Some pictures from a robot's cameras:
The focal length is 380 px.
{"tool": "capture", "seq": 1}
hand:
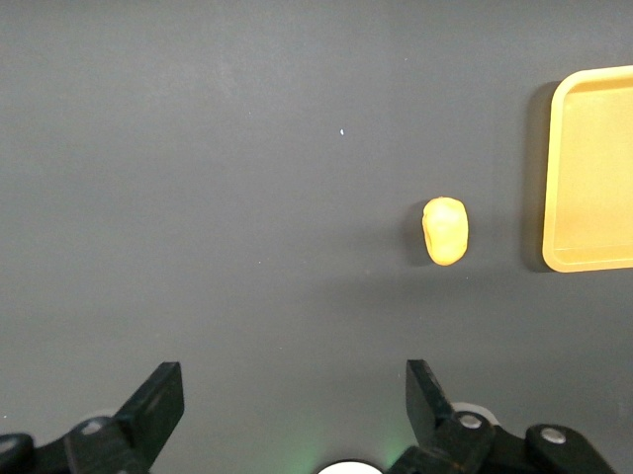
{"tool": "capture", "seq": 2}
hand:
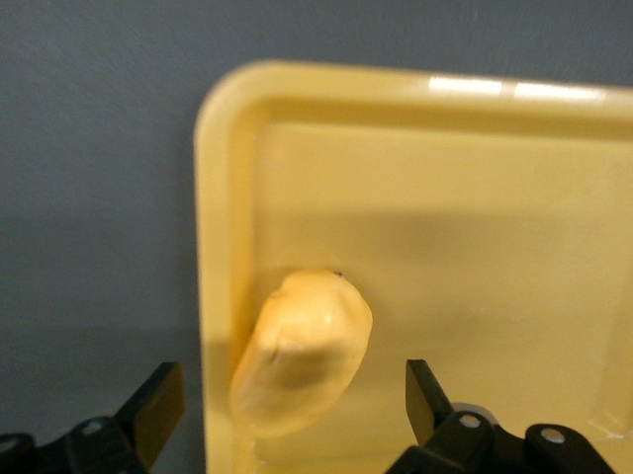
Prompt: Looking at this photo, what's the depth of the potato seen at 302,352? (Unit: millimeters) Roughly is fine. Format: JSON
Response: {"estimate_mm": 185}

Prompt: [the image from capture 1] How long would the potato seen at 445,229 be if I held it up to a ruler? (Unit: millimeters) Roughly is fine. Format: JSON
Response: {"estimate_mm": 90}

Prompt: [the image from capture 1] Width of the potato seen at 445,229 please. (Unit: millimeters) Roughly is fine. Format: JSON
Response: {"estimate_mm": 57}

